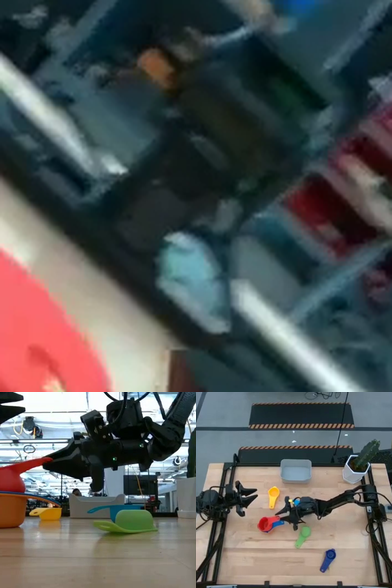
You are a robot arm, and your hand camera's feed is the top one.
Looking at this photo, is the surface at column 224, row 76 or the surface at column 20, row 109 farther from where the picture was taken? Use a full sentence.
From the camera's viewpoint, the farther of the surface at column 224, row 76 and the surface at column 20, row 109 is the surface at column 20, row 109.

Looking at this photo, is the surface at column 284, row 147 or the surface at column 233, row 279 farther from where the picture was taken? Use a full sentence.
From the camera's viewpoint, the farther of the surface at column 284, row 147 and the surface at column 233, row 279 is the surface at column 233, row 279.

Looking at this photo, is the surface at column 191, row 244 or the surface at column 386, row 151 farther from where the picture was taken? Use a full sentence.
From the camera's viewpoint, the farther of the surface at column 191, row 244 and the surface at column 386, row 151 is the surface at column 386, row 151.

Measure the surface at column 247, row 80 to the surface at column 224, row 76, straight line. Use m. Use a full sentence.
The direct distance between the surface at column 247, row 80 and the surface at column 224, row 76 works out to 0.012 m.

